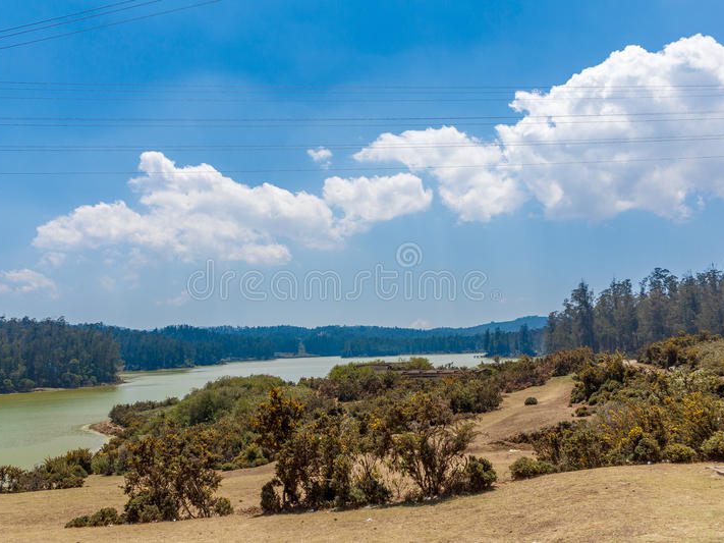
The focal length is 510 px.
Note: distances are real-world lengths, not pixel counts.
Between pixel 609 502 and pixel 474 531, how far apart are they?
2.37 metres

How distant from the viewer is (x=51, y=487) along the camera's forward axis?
20418mm

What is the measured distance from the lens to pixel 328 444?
12972 millimetres

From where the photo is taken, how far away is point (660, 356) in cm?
3556

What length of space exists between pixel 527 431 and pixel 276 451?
12.7m

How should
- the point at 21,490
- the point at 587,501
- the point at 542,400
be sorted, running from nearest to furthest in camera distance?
the point at 587,501 < the point at 21,490 < the point at 542,400

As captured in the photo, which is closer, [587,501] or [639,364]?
[587,501]

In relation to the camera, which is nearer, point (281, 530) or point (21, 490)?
point (281, 530)

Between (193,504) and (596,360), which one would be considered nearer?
(193,504)

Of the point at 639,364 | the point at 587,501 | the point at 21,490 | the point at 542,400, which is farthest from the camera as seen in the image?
the point at 639,364

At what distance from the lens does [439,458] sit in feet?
40.6

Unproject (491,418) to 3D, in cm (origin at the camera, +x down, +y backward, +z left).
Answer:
(767, -2662, -671)

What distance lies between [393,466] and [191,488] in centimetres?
534

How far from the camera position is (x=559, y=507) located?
30.3 feet

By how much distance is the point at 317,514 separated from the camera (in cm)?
1189

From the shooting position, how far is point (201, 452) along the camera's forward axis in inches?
535

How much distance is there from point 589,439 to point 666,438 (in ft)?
5.90

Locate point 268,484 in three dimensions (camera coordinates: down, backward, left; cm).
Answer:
(562, -1323, 247)

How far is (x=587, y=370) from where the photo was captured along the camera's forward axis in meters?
29.3

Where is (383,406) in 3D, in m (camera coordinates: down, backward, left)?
(8.13, -30.32, -1.26)

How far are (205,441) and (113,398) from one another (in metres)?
73.8

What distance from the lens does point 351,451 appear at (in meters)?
13.6

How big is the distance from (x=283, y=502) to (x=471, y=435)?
514cm
